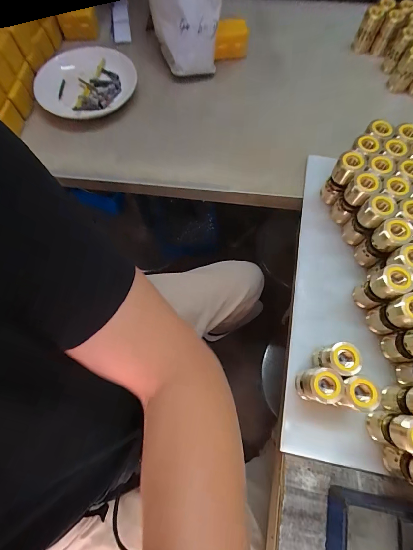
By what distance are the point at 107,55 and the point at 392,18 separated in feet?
1.99

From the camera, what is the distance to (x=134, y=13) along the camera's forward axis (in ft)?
2.04

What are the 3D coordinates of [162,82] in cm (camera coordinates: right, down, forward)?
(-9.8, -43.1, 64.6)

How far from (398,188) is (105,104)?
0.55m

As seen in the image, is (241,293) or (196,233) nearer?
(241,293)

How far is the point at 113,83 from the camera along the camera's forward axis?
587 mm

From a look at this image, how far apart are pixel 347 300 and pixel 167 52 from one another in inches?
23.00

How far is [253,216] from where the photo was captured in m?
1.19

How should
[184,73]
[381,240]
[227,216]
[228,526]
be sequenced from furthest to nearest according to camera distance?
[227,216], [184,73], [381,240], [228,526]

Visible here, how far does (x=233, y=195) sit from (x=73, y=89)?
401 millimetres

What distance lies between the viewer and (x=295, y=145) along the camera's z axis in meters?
0.86

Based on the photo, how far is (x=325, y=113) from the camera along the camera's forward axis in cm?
73.3

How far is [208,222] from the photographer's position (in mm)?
1280

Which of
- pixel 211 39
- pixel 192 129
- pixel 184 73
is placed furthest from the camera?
pixel 192 129

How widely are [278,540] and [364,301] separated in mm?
341

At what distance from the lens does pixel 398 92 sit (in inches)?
24.74

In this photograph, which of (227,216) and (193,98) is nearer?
(193,98)

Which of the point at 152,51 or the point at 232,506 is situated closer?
the point at 232,506

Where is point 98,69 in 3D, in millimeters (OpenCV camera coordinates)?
(-232, -441, 620)

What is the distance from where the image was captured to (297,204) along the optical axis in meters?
0.55

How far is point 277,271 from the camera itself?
129.3 cm

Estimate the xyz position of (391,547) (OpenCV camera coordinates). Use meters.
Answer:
(0.200, 0.296, 0.313)

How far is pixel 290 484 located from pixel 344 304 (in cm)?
27.1
